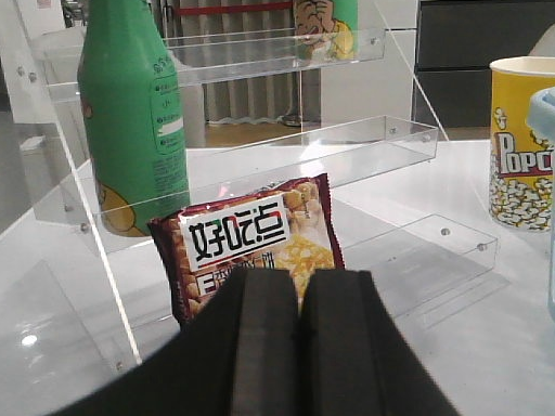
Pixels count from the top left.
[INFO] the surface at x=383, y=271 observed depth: 20.6 in.
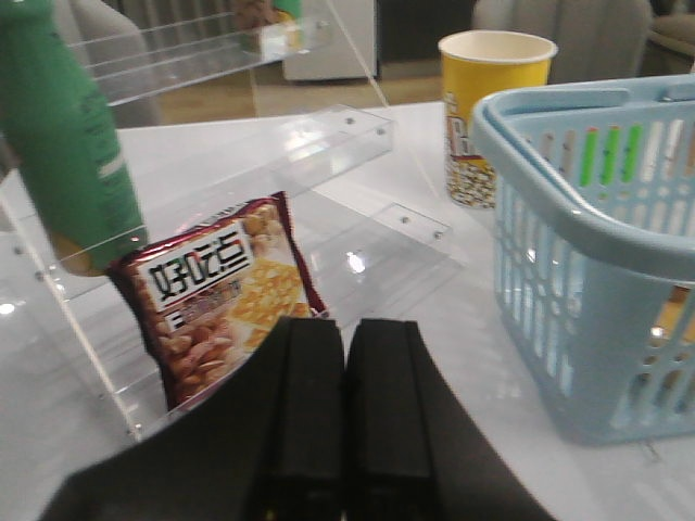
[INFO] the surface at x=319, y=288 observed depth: 20.6 in.
